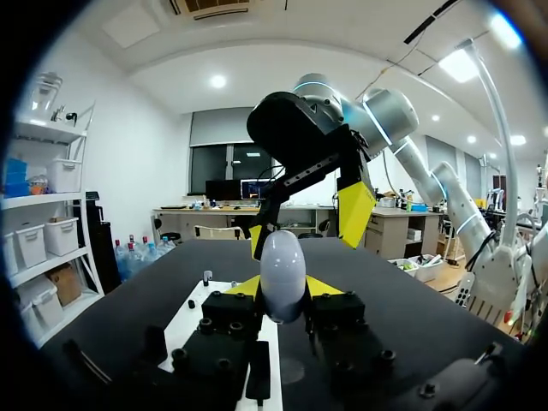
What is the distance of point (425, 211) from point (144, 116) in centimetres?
398.8

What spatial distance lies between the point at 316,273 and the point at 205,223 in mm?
2513

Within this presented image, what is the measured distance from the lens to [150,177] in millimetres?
2122

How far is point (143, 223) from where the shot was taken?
6.466 feet

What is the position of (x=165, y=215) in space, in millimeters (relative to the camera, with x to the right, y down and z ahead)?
(-1905, 101, 2504)

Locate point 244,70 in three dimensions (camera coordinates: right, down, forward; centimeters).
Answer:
(-47.8, -174.4, 174.4)

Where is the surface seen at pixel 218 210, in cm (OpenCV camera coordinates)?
(-80.3, 1.4, 218.1)

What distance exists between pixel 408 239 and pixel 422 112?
225.5cm

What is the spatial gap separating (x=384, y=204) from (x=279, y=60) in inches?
94.03

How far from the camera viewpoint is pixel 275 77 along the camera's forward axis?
1.93 meters

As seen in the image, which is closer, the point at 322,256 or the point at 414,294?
the point at 414,294

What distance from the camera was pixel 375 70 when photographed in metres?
1.50

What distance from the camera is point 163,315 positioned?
0.20 meters

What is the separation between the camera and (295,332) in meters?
0.21

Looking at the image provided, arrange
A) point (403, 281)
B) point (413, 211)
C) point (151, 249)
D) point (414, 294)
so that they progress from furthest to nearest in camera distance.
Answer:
point (413, 211), point (151, 249), point (403, 281), point (414, 294)

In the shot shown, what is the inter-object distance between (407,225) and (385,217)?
34.1cm

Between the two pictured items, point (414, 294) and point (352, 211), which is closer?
point (352, 211)

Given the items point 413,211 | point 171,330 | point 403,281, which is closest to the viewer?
point 171,330

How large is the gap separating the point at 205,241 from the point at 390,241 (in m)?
1.74

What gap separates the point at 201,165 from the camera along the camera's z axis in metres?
2.96

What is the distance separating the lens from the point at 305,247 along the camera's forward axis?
2.037 ft

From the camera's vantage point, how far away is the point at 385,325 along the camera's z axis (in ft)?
0.64

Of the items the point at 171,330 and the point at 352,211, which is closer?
the point at 352,211
